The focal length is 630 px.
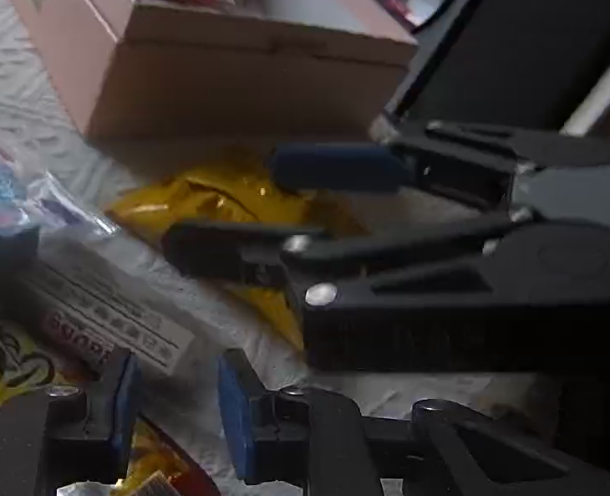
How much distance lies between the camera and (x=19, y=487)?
2.69 inches

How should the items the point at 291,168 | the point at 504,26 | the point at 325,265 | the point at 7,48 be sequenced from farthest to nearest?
1. the point at 504,26
2. the point at 7,48
3. the point at 291,168
4. the point at 325,265

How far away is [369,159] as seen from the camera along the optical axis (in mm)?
226

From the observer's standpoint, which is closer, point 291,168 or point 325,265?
point 325,265

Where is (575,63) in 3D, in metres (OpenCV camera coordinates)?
(0.669, -0.420, 1.366)

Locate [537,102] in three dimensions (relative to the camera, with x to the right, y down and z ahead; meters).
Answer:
(0.589, -0.344, 1.452)

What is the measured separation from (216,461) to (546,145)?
0.521 feet

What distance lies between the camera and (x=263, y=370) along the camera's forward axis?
226 millimetres

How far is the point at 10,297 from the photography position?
169 mm

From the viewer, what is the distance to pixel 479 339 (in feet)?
0.402

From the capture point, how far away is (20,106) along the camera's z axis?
24.8 centimetres

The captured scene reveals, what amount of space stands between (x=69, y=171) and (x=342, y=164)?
109 millimetres

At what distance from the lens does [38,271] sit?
0.179 meters

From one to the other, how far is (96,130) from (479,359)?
0.642 feet

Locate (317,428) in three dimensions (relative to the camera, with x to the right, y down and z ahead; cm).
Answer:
(0.3, 2.7, 9.2)

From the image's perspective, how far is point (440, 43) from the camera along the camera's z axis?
1.552 meters

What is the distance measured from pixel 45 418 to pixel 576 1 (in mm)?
1527

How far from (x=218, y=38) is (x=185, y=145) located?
57 mm

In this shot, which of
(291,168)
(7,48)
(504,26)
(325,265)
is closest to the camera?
(325,265)

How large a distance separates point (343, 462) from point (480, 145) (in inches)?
6.74

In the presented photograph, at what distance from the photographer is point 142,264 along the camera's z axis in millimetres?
229

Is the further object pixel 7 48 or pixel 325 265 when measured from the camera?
pixel 7 48
